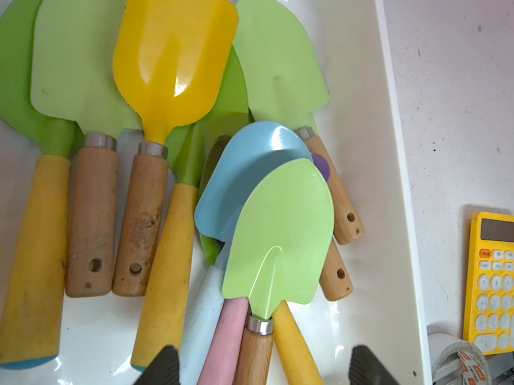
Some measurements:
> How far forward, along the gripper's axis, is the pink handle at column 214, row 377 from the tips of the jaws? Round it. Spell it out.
Six centimetres
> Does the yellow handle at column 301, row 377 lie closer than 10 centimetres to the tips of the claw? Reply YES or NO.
NO
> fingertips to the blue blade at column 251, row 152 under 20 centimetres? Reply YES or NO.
YES
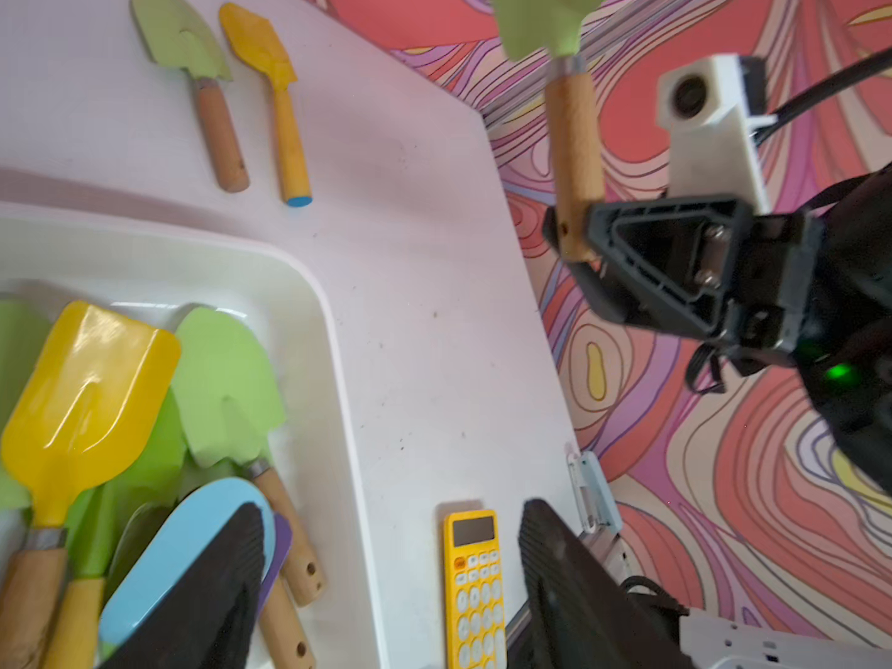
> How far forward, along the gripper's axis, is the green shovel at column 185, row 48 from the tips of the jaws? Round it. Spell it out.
Thirty-three centimetres
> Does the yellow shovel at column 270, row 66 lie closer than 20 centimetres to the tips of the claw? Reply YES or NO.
NO
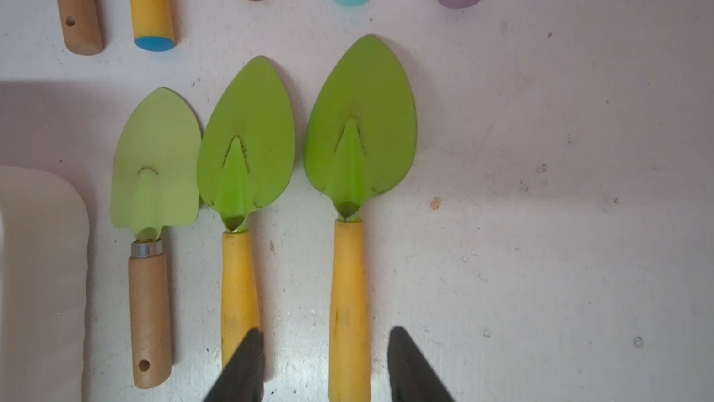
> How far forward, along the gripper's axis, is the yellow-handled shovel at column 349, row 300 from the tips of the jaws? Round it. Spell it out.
Six centimetres
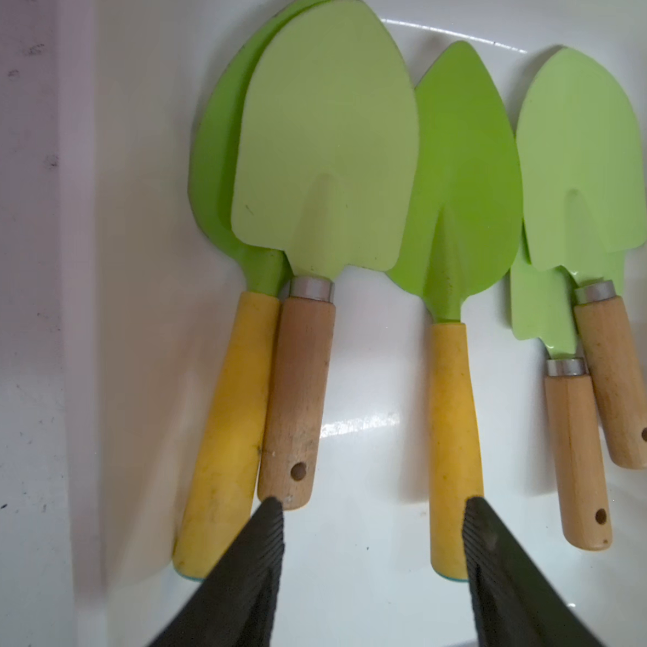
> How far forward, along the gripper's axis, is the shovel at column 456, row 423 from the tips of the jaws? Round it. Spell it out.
Six centimetres
